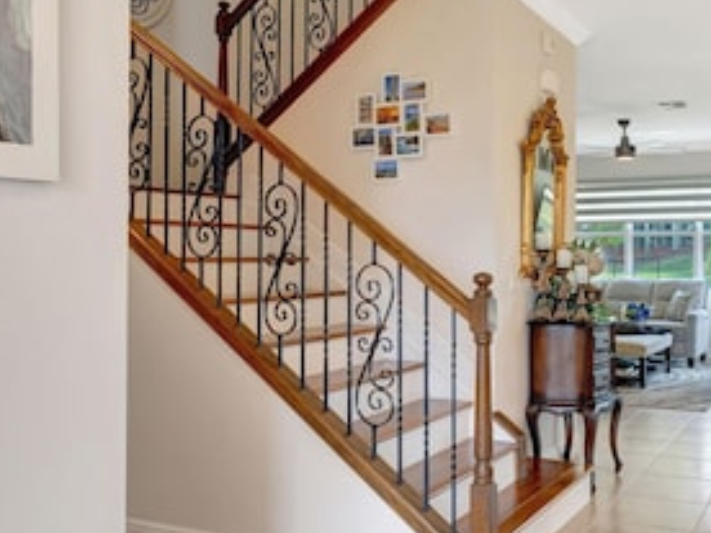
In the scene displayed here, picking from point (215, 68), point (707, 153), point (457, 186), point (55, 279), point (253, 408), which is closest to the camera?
point (55, 279)

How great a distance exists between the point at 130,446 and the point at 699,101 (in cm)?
585

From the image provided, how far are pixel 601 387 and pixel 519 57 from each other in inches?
75.0

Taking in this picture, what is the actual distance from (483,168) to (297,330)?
4.05 feet

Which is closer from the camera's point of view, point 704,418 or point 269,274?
point 269,274

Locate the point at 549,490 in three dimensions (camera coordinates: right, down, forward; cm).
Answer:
(93, 107, 353)

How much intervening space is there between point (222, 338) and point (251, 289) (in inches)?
33.9

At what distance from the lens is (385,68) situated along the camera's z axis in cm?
427

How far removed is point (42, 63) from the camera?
1807 mm

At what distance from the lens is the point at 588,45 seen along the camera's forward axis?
5.27 m

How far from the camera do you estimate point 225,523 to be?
3272mm

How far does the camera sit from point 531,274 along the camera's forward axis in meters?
4.19

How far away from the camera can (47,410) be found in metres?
1.87

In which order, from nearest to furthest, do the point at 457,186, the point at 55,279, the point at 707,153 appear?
the point at 55,279
the point at 457,186
the point at 707,153

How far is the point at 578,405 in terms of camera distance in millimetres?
3955

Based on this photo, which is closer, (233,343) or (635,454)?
(233,343)

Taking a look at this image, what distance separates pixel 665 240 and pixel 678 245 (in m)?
0.20

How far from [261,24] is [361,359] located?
2525mm

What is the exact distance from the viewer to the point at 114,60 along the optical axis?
200cm

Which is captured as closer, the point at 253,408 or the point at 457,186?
the point at 253,408

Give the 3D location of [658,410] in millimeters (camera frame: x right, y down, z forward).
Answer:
(2640, 1264, 6327)

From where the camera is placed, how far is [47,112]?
1822mm

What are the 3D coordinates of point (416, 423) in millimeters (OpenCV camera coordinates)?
(274, 678, 3315)
